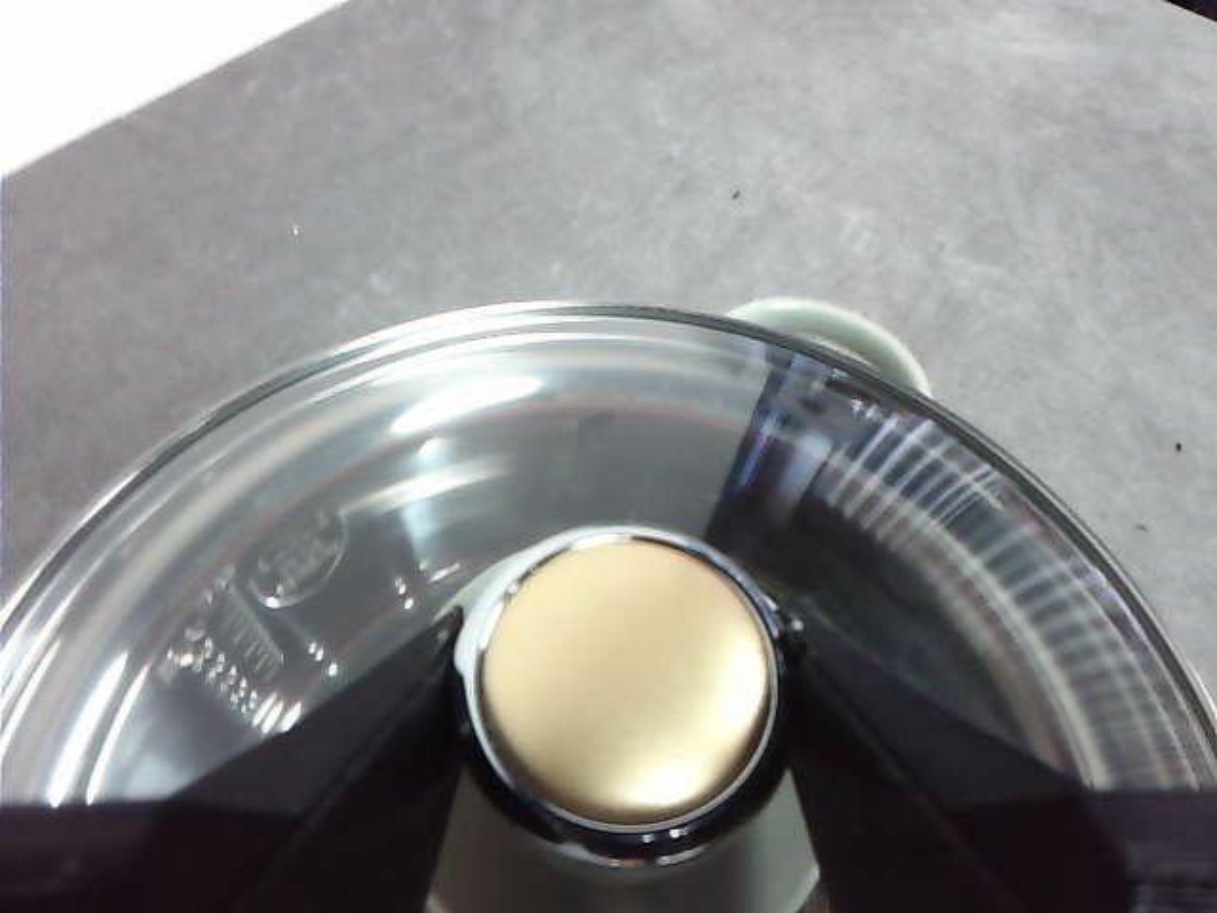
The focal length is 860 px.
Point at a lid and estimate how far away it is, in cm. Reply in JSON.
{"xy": [301, 541], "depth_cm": 19.6}
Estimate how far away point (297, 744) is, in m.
0.088
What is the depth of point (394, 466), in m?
0.202
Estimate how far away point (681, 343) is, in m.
0.205
